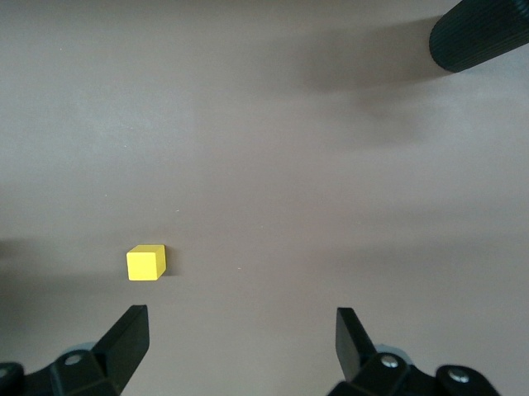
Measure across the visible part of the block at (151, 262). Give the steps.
Real span ≈ 6.4 cm
Endpoints: (127, 263), (165, 262)
Span in the image = sqrt((165 - 127)^2 + (263 - 262)^2) = 38 px
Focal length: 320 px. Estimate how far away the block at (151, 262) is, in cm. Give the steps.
Distance = focal length * real span / span in the image = 320 * 6.4 / 38 = 53.9 cm
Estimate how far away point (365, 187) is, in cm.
56.0
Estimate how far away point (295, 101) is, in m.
0.541
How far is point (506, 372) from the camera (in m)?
0.606
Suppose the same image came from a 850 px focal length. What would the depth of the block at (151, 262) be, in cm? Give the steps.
Distance = focal length * real span / span in the image = 850 * 6.4 / 38 = 143.2 cm
